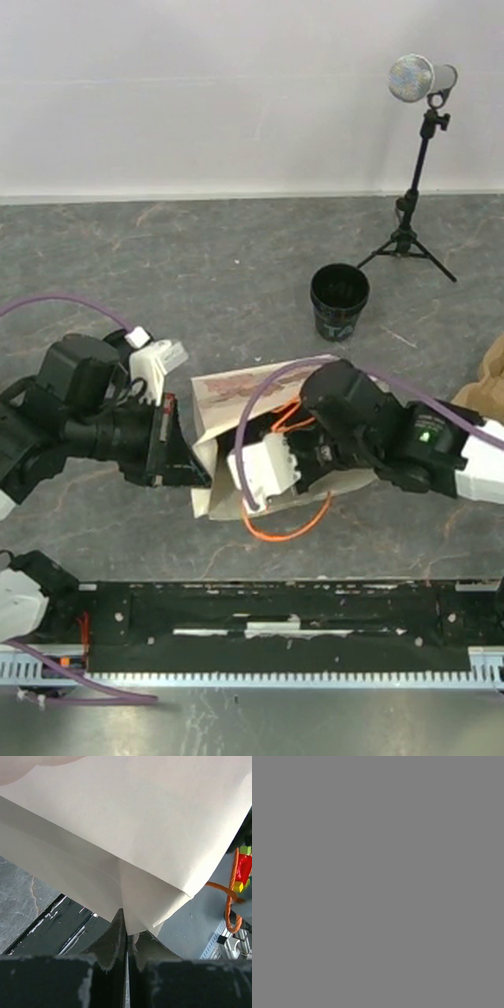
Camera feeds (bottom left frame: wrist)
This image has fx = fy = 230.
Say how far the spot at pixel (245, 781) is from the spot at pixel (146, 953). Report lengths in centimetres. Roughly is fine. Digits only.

10

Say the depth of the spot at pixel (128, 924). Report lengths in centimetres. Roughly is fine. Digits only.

11

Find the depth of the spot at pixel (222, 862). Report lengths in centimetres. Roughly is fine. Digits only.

66

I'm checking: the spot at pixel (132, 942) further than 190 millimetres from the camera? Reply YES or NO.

NO

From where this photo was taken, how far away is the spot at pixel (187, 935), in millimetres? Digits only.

605

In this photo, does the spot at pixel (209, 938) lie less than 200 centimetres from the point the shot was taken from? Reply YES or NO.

YES

